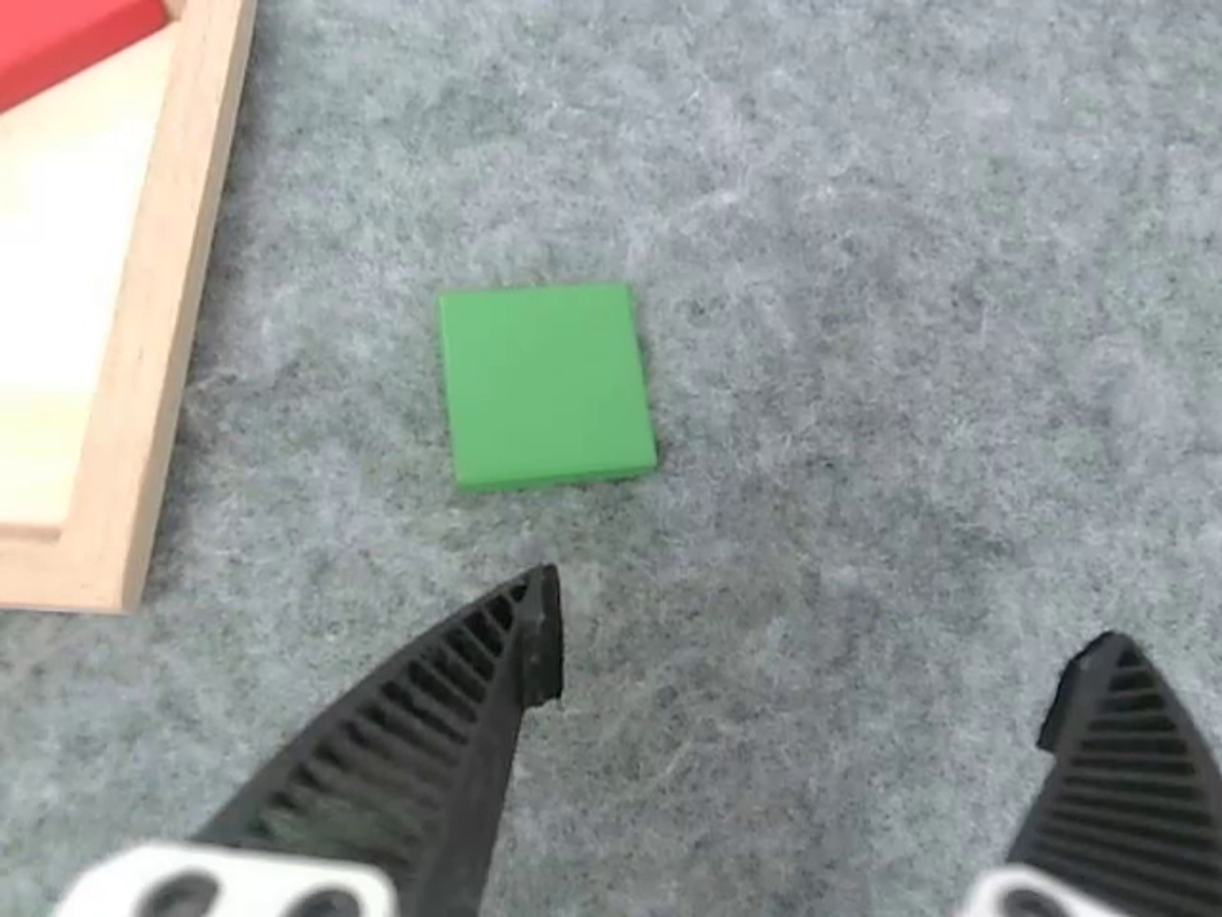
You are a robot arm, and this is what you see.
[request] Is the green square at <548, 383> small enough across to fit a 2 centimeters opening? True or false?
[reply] False
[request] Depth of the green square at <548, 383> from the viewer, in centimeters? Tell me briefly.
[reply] The z-distance from the camera to the green square at <548, 383> is 16 centimeters.
